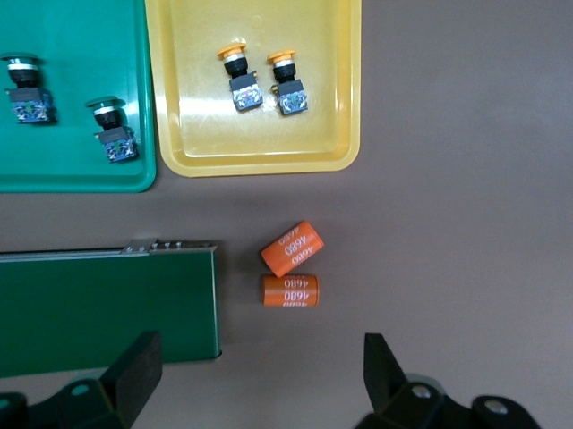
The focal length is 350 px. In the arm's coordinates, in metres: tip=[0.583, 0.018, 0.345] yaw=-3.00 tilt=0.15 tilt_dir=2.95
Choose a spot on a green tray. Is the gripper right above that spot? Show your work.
Green tray: at (90, 44)
Going straight down, the gripper lands at: (244, 218)
Error right in the image: about -0.184 m
Error up in the image: about 0.229 m
Image right, in the arm's axes = (cos(yaw), sin(yaw)) = (cos(-3.00), sin(-3.00)) = (-0.990, -0.141)
Image up, in the arm's axes = (-sin(yaw), cos(yaw)) = (0.141, -0.990)
Move = error right * image right + error up * image up = -0.184 * (-0.990, -0.141) + 0.229 * (0.141, -0.990) = (0.214, -0.201) m
Target = tip + move = (0.583, 0.018) + (0.214, -0.201) = (0.797, -0.183) m
Distance to move = sqrt(0.214^2 + (-0.201)^2) = 0.294 m
Lined up (within 0.02 m)? 0.294 >= 0.02, so no
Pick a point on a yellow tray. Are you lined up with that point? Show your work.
Yellow tray: at (208, 138)
Going straight down, the gripper lands at: (244, 218)
Error right in the image: about -0.047 m
Error up in the image: about 0.113 m
Image right, in the arm's axes = (cos(yaw), sin(yaw)) = (cos(-3.00), sin(-3.00)) = (-0.990, -0.141)
Image up, in the arm's axes = (-sin(yaw), cos(yaw)) = (0.141, -0.990)
Move = error right * image right + error up * image up = -0.047 * (-0.990, -0.141) + 0.113 * (0.141, -0.990) = (0.062, -0.105) m
Target = tip + move = (0.583, 0.018) + (0.062, -0.105) = (0.645, -0.087) m
Distance to move = sqrt(0.062^2 + (-0.105)^2) = 0.122 m
Lined up (within 0.02 m)? 0.122 >= 0.02, so no
